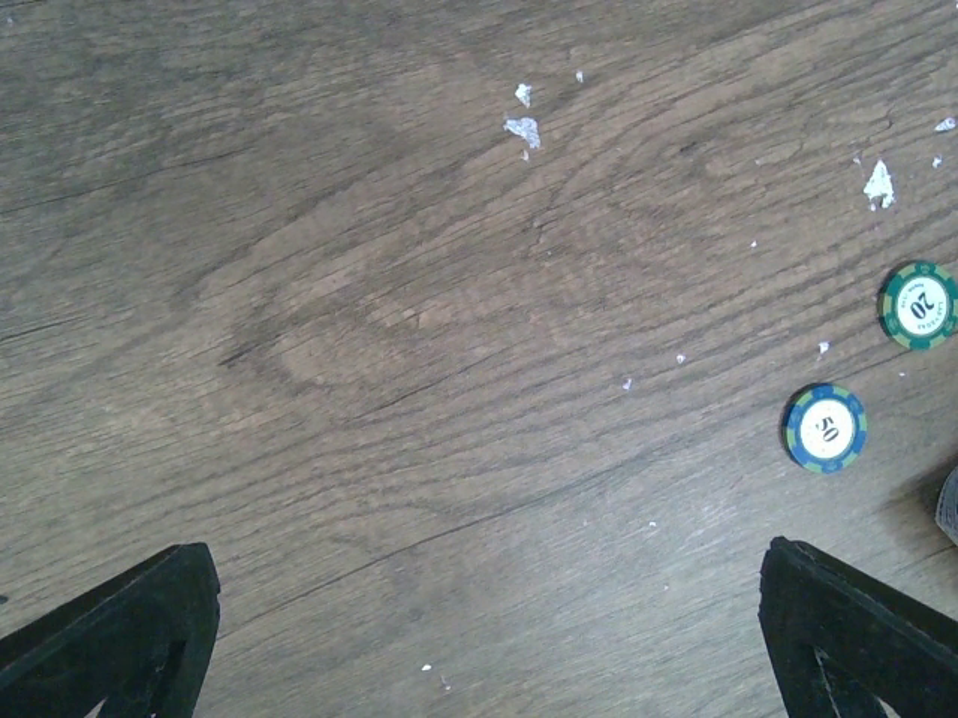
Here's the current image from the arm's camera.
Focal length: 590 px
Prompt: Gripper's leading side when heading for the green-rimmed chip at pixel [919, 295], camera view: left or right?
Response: Right.

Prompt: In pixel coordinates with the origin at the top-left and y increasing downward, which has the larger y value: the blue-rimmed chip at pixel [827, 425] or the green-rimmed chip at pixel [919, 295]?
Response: The blue-rimmed chip.

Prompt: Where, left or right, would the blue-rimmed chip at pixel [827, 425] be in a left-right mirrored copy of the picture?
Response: Left.

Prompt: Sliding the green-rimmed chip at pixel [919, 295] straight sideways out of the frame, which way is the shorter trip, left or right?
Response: Right.

